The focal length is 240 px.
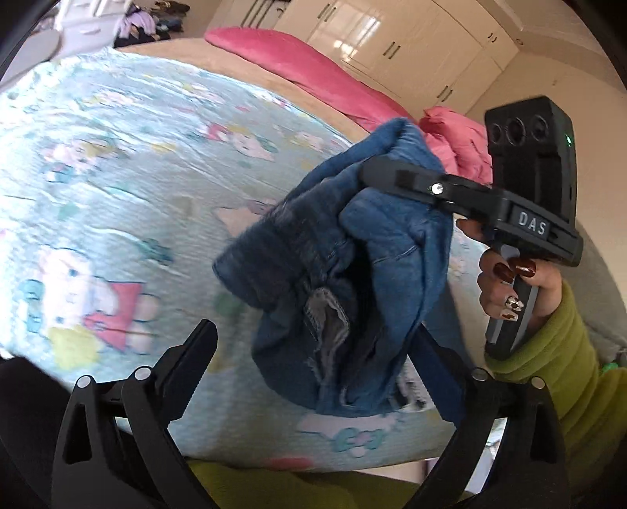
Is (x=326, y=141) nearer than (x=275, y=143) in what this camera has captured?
No

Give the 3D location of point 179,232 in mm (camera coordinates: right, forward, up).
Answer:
(-103, 167, 19)

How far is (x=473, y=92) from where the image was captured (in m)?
1.844

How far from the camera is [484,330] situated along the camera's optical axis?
345 millimetres

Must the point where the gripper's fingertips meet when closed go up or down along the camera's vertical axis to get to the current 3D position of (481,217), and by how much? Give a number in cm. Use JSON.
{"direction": "up", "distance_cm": 5.3}

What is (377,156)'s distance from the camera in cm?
10.8

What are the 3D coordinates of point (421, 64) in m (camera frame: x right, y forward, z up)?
(1.189, 1.766, 2.089)

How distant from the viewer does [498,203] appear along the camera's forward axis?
79mm

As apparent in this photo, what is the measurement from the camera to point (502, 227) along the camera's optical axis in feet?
0.262

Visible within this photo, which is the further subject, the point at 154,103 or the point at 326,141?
the point at 326,141

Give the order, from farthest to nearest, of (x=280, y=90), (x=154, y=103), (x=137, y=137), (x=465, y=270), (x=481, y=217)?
(x=280, y=90) → (x=465, y=270) → (x=154, y=103) → (x=137, y=137) → (x=481, y=217)

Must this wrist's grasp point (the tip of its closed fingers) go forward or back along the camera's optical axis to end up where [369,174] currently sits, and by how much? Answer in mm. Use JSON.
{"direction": "back", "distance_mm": 21}

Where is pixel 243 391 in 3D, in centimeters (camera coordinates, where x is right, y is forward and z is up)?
(-4.3, 12.9, -8.4)

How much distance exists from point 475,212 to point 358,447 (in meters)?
0.186

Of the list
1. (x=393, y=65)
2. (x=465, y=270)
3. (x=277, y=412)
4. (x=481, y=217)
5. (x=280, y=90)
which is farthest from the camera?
(x=393, y=65)

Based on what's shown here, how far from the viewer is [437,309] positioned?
289 mm

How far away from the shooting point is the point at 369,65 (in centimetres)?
188.7

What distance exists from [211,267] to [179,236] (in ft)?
0.120

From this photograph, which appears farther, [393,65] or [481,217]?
[393,65]

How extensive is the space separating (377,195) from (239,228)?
0.443 feet

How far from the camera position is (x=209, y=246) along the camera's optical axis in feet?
0.582

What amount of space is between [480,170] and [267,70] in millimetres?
1121

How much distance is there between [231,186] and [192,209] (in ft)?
0.191

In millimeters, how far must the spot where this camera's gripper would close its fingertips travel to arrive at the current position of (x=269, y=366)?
46

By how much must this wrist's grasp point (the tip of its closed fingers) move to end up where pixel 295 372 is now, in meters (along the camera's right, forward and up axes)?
(-0.010, 0.008, -0.037)

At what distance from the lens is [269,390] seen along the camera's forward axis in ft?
0.453

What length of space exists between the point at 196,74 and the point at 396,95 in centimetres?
250.7
